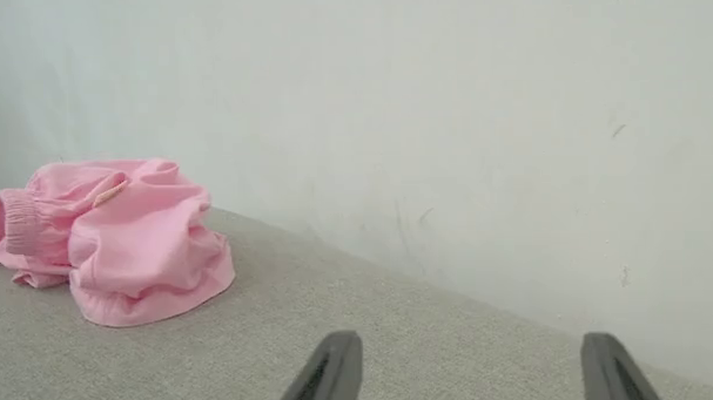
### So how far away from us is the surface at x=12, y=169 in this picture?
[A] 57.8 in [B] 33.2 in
[A] 57.8 in

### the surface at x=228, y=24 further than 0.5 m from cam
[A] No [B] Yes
[B] Yes

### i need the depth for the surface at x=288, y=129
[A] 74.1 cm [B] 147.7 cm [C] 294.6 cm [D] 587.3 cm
[A] 74.1 cm

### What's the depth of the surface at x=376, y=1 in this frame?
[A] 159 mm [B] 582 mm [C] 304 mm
[B] 582 mm

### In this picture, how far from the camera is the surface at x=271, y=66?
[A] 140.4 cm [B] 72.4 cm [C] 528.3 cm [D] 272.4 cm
[B] 72.4 cm

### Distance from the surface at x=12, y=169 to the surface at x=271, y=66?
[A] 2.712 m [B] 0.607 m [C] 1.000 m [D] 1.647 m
[C] 1.000 m

